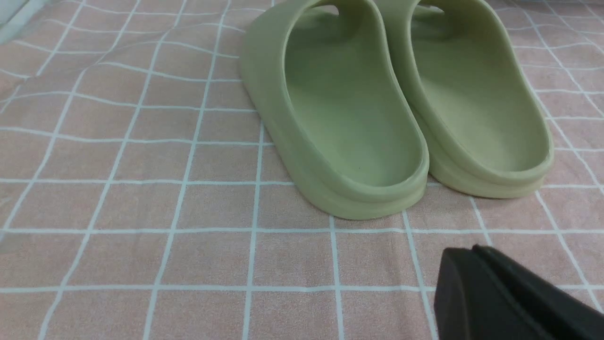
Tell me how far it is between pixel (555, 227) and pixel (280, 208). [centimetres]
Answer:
18
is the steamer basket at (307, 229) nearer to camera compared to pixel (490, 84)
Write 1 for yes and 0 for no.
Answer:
steamer basket not found
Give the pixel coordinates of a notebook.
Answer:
not visible
